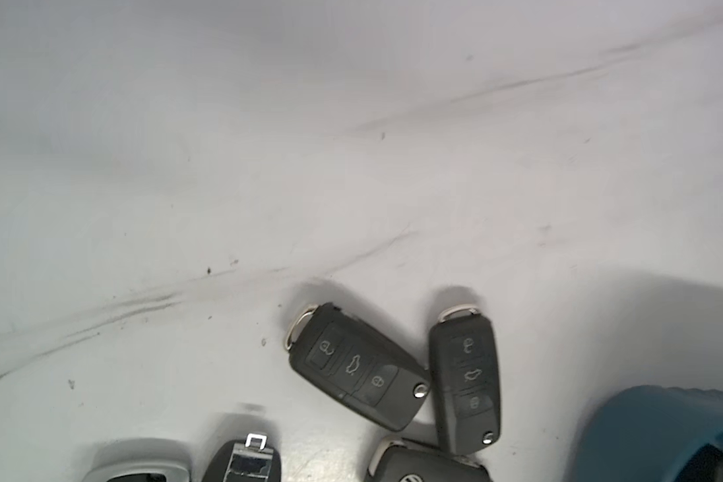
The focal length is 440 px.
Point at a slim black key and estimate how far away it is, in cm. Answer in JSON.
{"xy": [345, 355], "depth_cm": 19.4}
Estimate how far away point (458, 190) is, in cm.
21.4
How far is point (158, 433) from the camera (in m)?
0.189
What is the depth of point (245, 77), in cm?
17.7
